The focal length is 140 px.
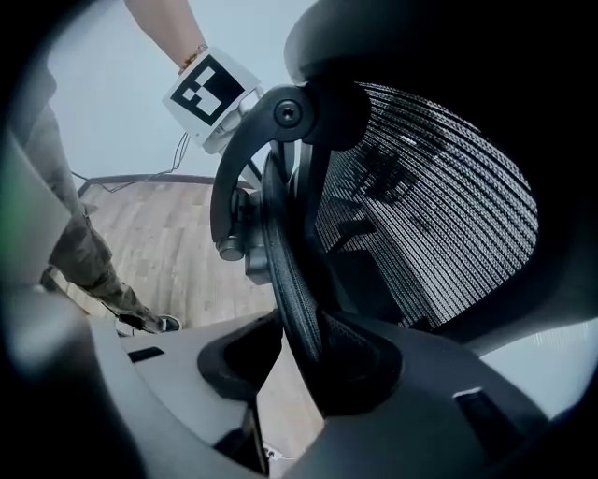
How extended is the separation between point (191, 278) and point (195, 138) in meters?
0.997

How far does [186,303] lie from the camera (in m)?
0.691

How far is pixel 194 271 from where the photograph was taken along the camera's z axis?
0.834 meters

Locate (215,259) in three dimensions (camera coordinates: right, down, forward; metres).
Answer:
(-0.631, 0.162, 0.955)

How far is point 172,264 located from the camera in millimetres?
789

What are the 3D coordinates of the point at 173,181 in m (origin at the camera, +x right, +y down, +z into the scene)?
(-1.492, -0.671, 1.264)

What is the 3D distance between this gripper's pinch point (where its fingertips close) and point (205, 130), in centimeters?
19.4

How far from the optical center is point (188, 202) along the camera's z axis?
1173 millimetres

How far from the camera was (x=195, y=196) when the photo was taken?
49.44 inches

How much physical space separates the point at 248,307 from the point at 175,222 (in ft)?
3.168

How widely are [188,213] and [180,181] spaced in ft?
1.997

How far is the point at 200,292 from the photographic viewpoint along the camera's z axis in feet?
2.532

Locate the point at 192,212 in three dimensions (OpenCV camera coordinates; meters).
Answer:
(-1.008, -0.235, 1.121)

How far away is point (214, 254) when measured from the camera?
974 mm

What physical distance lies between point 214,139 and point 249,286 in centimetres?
95.5

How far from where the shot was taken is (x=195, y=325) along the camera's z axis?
64.1cm

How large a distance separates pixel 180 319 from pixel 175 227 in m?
0.747

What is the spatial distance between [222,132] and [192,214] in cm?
133.3

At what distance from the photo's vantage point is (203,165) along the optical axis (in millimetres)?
1319
